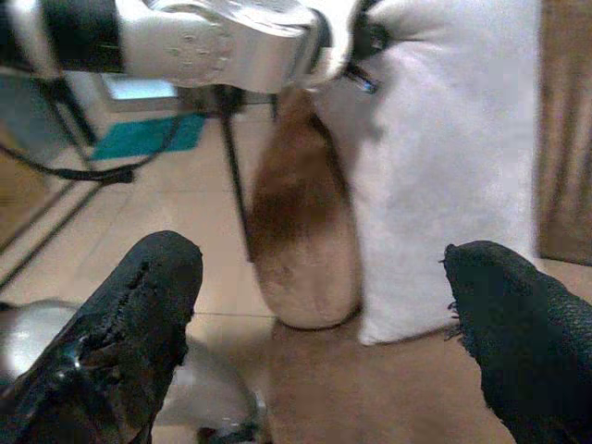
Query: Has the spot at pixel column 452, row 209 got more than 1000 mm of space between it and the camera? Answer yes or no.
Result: no
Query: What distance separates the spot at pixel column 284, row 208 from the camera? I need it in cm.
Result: roughly 45.6 cm
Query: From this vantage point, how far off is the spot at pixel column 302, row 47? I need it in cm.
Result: roughly 26.7 cm
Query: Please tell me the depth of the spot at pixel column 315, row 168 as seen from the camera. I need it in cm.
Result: roughly 45.6 cm
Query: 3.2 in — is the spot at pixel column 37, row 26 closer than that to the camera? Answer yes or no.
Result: no
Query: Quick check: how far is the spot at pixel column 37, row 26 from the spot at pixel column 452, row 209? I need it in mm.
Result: roughly 405 mm
